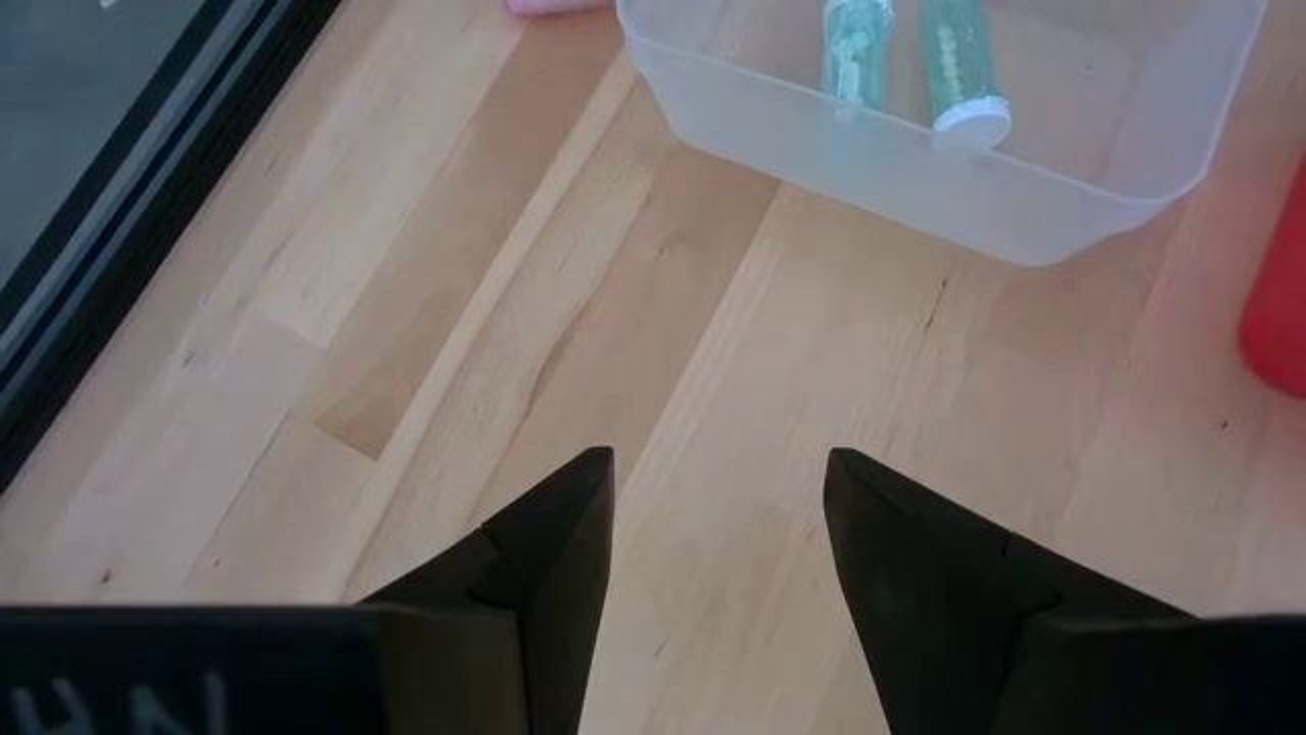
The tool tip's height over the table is 13.2 cm.
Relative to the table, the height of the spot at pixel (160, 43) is 1.7 cm.
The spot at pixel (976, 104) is 3.1 cm above the table.
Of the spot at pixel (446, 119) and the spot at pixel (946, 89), the spot at pixel (446, 119) is lower.
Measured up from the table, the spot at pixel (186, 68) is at 1.5 cm.
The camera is 24.3 cm above the table.
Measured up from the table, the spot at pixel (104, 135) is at 1.6 cm.
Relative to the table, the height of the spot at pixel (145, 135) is 1.5 cm.
